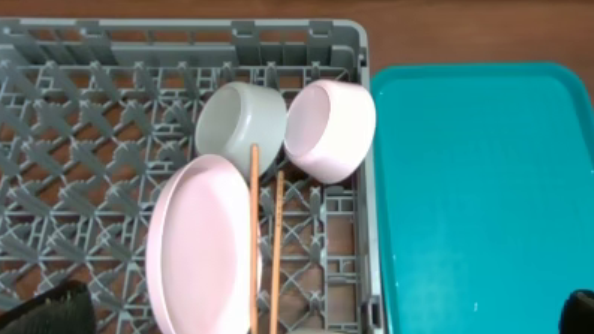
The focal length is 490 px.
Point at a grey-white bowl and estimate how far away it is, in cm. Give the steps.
Location: (243, 120)
Opposite edges: (227, 158), (262, 85)
Size in pixels = √((262 - 227)² + (158 - 85)²) = 81 px
Actual size ≈ 8.8 cm
Depth = focal length × actual size / size in pixels = 490 × 8.8 / 81 = 53.2 cm
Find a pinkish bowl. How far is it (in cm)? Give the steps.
Location: (331, 129)
Opposite edges: (321, 181), (338, 81)
Size in pixels = √((338 - 321)² + (181 - 81)²) = 101 px
Actual size ≈ 10.9 cm
Depth = focal length × actual size / size in pixels = 490 × 10.9 / 101 = 52.9 cm
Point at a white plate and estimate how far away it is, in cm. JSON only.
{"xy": [205, 258], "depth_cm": 45.1}
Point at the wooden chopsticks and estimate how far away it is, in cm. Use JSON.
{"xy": [276, 262], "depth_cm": 52.1}
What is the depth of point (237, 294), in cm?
47.5
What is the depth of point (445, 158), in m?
0.622
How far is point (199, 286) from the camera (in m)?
0.434
